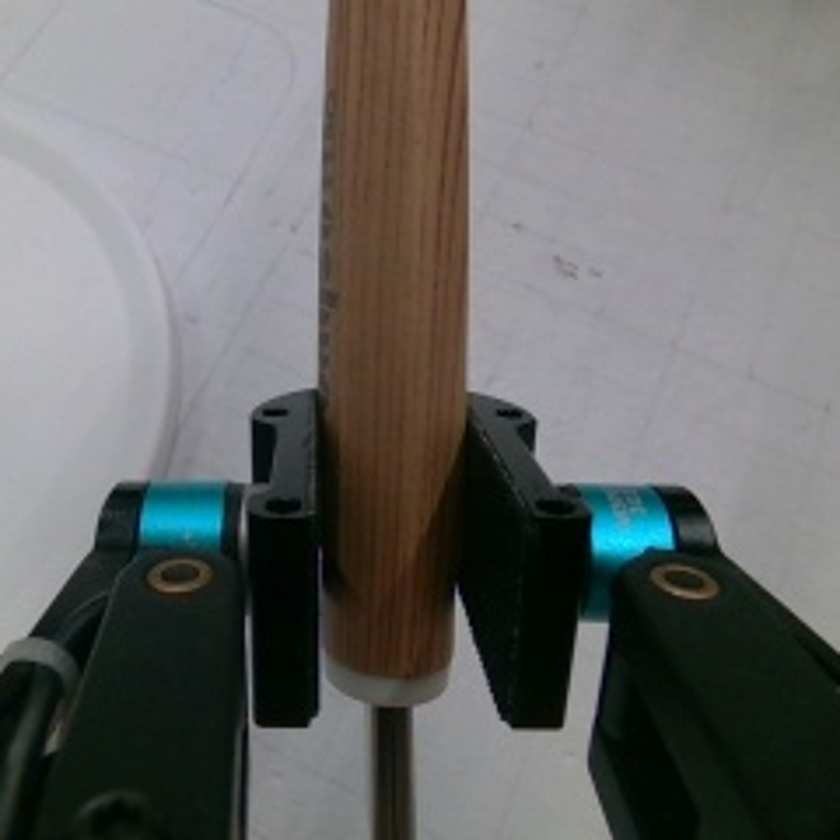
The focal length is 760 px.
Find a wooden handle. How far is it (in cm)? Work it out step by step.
Location: (393, 316)
Edge pixels: (320, 348), (463, 348)
Apparent size = 463 - 320 = 143 px
Real size ~ 1.6 cm
Depth = focal length * real size / apparent size = 760 * 1.6 / 143 = 8.5 cm
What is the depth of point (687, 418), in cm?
22.8
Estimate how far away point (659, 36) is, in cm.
27.8
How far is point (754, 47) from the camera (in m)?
0.276
